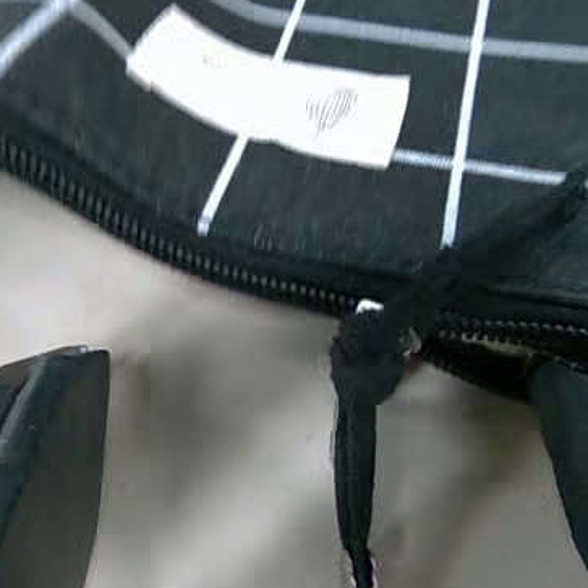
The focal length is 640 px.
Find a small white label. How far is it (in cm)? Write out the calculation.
Location: (331, 114)
Endpoints: (135, 50), (399, 129)
Size in pixels = √((399 - 135)² + (129 - 50)²) = 276 px
Real size ≈ 5.2 cm
Distance from the camera = focal length · real size / size in pixels = 640 · 5.2 / 276 = 12.1 cm
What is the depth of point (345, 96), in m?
0.12
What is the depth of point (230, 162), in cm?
11.4
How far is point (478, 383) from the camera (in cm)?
10.7
